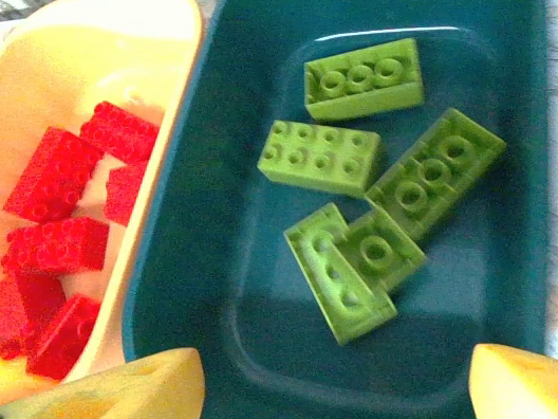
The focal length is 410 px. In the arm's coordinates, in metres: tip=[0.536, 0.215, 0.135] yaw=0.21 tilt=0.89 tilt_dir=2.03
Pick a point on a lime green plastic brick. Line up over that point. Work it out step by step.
Lime green plastic brick: at (376, 78)
Going straight down, the gripper lands at: (407, 377)
Offset right in the image ≈ 0.001 m
Offset up in the image ≈ 0.154 m
Image right, in the arm's axes = (cos(yaw), sin(yaw)) = (cos(0.21), sin(0.21)) = (0.978, 0.208)
Image up, in the arm's axes = (-sin(yaw), cos(yaw)) = (-0.208, 0.978)
Move = offset right × image right + offset up × image up = 0.001 × (0.978, 0.208) + 0.154 × (-0.208, 0.978) = (-0.031, 0.151) m
New position = tip + move = (0.536, 0.215) + (-0.031, 0.151) = (0.505, 0.366) m
Distance to move = √((-0.031)² + 0.151²) = 0.154 m
Lined up before moving (within 0.02 m)? 0.154 ≥ 0.02, so no
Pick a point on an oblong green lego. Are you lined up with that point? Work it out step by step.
Oblong green lego: at (374, 252)
Going straight down, the gripper lands at: (407, 377)
Offset right in the image ≈ -0.007 m
Offset up in the image ≈ 0.055 m
Image right, in the arm's axes = (cos(yaw), sin(yaw)) = (cos(0.21), sin(0.21)) = (0.978, 0.208)
Image up, in the arm's axes = (-sin(yaw), cos(yaw)) = (-0.208, 0.978)
Move = offset right × image right + offset up × image up = -0.007 × (0.978, 0.208) + 0.055 × (-0.208, 0.978) = (-0.018, 0.052) m
New position = tip + move = (0.536, 0.215) + (-0.018, 0.052) = (0.518, 0.267) m
Distance to move = √((-0.018)² + 0.052²) = 0.055 m
Lined up (within 0.02 m)? 0.055 ≥ 0.02, so no
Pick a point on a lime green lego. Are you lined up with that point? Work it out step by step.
Lime green lego: at (435, 172)
Going straight down, the gripper lands at: (407, 377)
Offset right in the image ≈ 0.026 m
Offset up in the image ≈ 0.093 m
Image right, in the arm's axes = (cos(yaw), sin(yaw)) = (cos(0.21), sin(0.21)) = (0.978, 0.208)
Image up, in the arm's axes = (-sin(yaw), cos(yaw)) = (-0.208, 0.978)
Move = offset right × image right + offset up × image up = 0.026 × (0.978, 0.208) + 0.093 × (-0.208, 0.978) = (0.006, 0.096) m
New position = tip + move = (0.536, 0.215) + (0.006, 0.096) = (0.542, 0.311) m
Distance to move = √(0.006² + 0.096²) = 0.096 m
Lined up (within 0.02 m)? 0.096 ≥ 0.02, so no
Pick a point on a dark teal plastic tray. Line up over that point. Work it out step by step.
Dark teal plastic tray: at (219, 287)
Going straight down, the gripper lands at: (407, 377)
Offset right in the image ≈ -0.097 m
Offset up in the image ≈ 0.048 m
Image right, in the arm's axes = (cos(yaw), sin(yaw)) = (cos(0.21), sin(0.21)) = (0.978, 0.208)
Image up, in the arm's axes = (-sin(yaw), cos(yaw)) = (-0.208, 0.978)
Move = offset right × image right + offset up × image up = -0.097 × (0.978, 0.208) + 0.048 × (-0.208, 0.978) = (-0.105, 0.027) m
New position = tip + move = (0.536, 0.215) + (-0.105, 0.027) = (0.431, 0.242) m
Distance to move = √((-0.105)² + 0.027²) = 0.108 m
Lined up before moving (within 0.02 m)? 0.108 ≥ 0.02, so no
